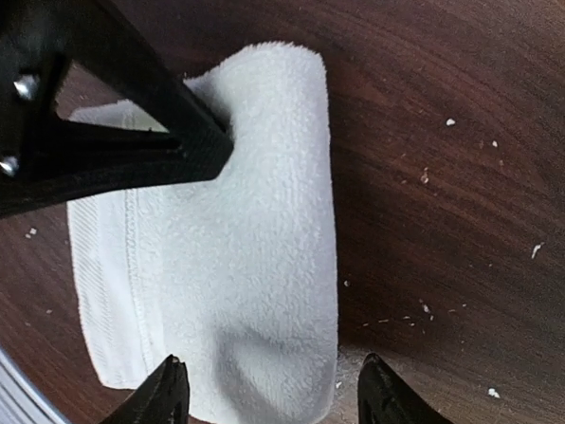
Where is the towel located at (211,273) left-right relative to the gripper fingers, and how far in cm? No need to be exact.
Left 2 centimetres.
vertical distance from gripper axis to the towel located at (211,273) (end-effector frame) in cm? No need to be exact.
Up 2 centimetres.
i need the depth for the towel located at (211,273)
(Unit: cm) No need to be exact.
11 centimetres.
